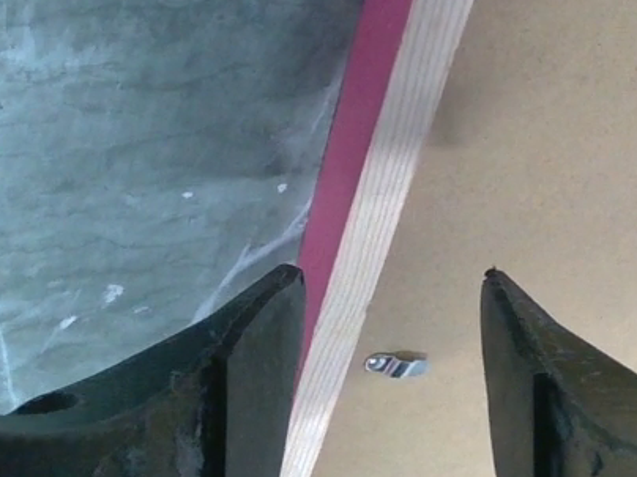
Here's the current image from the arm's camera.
I'd like the distance from the camera to pixel (155, 373).
A. 6 centimetres B. 13 centimetres C. 9 centimetres D. 19 centimetres
C.

Give me the range from the camera to pixel (223, 269).
A. 4 centimetres B. 19 centimetres C. 39 centimetres D. 9 centimetres
B.

What is the depth value of pixel (382, 41)?
A. 31 centimetres B. 14 centimetres C. 21 centimetres D. 10 centimetres
B.

Need depth of pixel (14, 337) from the camera.
A. 9 centimetres B. 18 centimetres
B.

